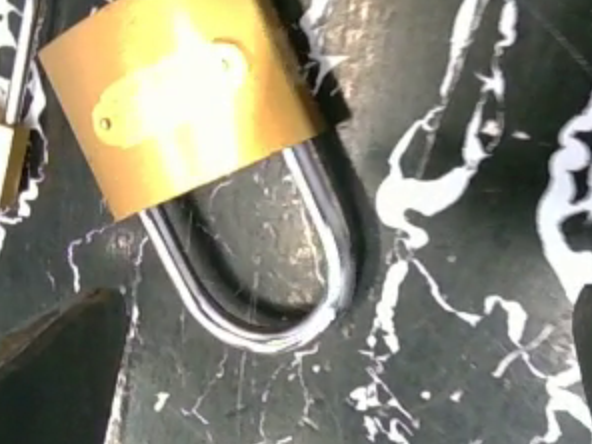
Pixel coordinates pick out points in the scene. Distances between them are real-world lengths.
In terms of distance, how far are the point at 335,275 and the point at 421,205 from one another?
0.03m

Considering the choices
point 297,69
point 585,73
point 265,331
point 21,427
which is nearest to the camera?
point 21,427

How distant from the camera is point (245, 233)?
0.22m

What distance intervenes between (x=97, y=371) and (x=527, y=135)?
0.345 feet

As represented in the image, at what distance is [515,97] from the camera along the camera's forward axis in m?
0.17

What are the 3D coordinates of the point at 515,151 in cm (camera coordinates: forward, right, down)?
(17.8, 5.1, -1.6)

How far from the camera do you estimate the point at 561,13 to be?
0.541ft

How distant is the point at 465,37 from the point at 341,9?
0.102 feet

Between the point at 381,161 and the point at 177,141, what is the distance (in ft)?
0.17

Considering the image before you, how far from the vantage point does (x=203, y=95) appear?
0.619 ft

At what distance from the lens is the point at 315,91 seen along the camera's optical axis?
196mm

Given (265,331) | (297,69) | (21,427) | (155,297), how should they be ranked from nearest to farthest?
(21,427) → (297,69) → (265,331) → (155,297)

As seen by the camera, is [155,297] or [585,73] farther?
[155,297]

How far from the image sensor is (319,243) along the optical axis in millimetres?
208

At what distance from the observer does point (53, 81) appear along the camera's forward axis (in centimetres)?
21.1

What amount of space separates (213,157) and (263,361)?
0.07 meters

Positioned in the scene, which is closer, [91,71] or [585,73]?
[585,73]

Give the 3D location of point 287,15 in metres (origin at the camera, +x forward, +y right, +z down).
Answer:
(0.193, -0.002, -0.051)

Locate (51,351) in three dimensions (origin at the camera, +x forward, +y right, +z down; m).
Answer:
(0.119, -0.036, 0.019)

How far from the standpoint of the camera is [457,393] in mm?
203

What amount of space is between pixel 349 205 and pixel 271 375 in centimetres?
5.9

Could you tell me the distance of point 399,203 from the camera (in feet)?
0.64

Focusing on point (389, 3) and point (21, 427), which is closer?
point (21, 427)
